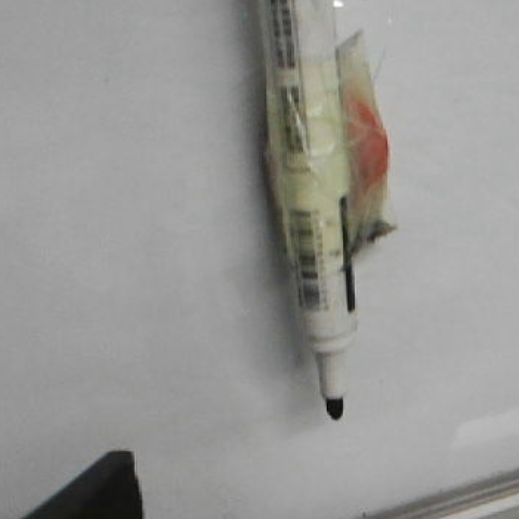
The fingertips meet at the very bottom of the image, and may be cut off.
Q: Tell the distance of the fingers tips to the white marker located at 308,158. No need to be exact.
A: 0.08 m
